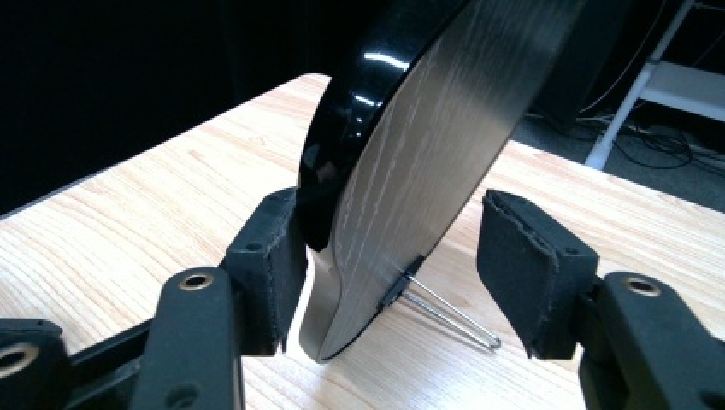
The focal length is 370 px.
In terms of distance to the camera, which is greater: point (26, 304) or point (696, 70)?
Point (696, 70) is farther.

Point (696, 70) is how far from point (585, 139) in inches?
About 17.6 in apart.

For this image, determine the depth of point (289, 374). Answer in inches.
Roughly 8.7 in.

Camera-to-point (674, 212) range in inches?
That's 13.5 in.

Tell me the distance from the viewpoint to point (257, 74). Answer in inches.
It's 47.2 in away.

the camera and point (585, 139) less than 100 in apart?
yes

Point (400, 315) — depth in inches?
9.9 in.

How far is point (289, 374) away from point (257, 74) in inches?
Around 45.3 in, point to point.

